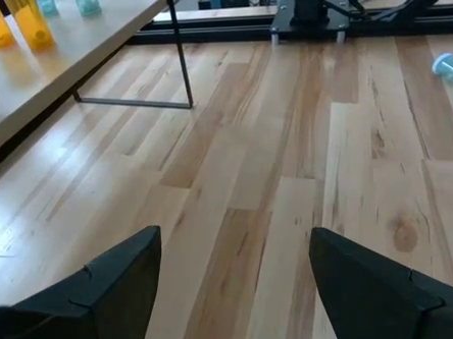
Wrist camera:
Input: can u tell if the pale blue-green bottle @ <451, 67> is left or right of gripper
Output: right
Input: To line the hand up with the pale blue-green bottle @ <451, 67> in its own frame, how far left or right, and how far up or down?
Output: right by 0.287 metres, up by 0.055 metres
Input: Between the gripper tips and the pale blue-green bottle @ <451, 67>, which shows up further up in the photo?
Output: the pale blue-green bottle @ <451, 67>
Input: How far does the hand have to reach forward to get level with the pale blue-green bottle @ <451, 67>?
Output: 0.338 metres
